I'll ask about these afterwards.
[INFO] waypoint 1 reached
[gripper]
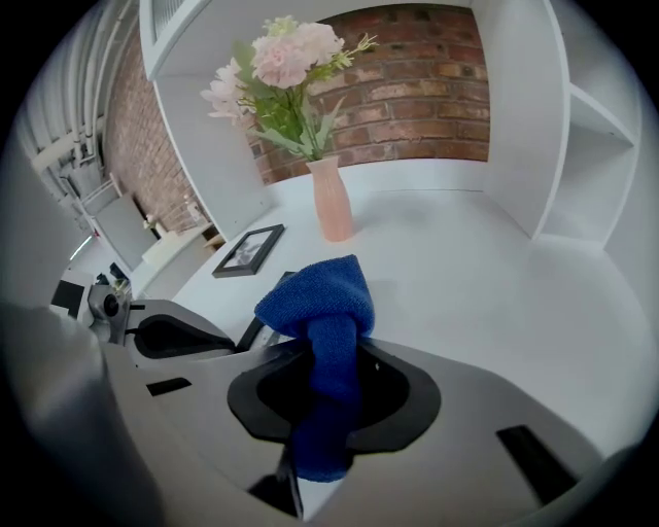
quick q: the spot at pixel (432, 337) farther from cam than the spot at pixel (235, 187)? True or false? False
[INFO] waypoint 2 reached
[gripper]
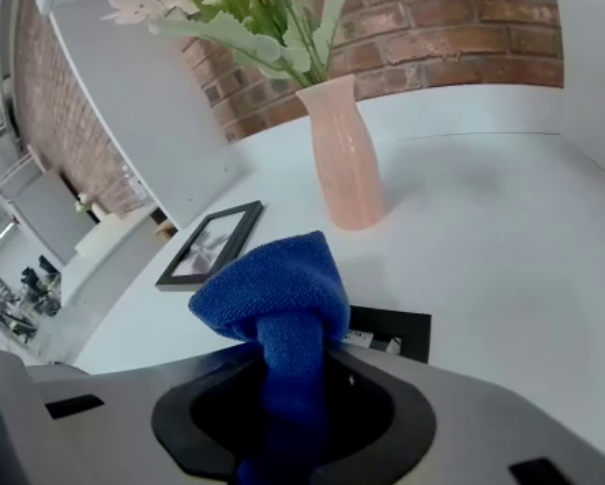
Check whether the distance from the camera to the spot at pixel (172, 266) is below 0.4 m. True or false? True
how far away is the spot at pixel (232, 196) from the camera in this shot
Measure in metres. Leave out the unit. 0.396
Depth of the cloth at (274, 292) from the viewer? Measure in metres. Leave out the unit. 0.090
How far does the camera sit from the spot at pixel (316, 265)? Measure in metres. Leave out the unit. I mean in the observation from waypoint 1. 0.100
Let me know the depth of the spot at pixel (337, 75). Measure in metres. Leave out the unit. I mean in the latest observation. 0.347
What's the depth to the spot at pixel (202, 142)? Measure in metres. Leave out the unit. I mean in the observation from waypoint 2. 0.395
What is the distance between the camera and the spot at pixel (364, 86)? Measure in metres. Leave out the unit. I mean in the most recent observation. 0.345
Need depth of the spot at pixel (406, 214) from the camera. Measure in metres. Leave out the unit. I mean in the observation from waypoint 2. 0.190
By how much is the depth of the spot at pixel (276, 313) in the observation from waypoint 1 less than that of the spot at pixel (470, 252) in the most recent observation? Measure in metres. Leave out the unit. 0.044
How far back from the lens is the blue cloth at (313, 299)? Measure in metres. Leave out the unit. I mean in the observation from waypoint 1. 0.090
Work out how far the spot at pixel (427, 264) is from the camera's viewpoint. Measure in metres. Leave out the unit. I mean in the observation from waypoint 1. 0.183
